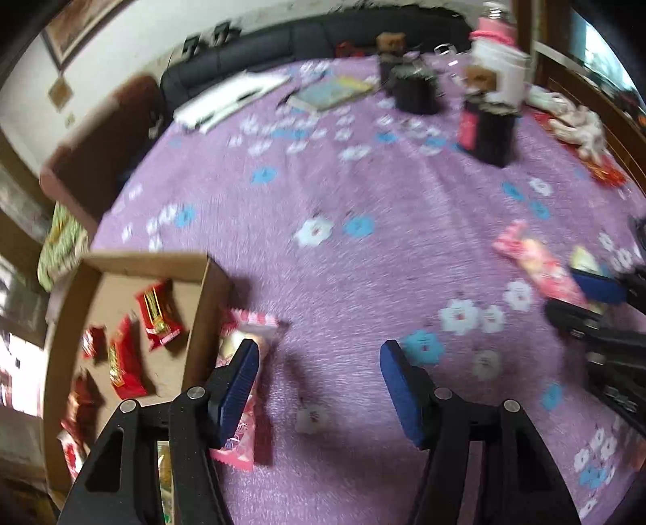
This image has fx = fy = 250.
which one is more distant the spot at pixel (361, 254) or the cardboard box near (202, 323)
spot at pixel (361, 254)
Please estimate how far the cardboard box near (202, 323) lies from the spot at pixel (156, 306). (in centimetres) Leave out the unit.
6.1
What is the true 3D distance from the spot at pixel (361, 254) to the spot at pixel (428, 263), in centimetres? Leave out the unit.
4.4
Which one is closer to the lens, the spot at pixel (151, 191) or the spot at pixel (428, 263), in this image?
spot at pixel (428, 263)
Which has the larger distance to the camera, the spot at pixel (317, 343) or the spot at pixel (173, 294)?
spot at pixel (173, 294)
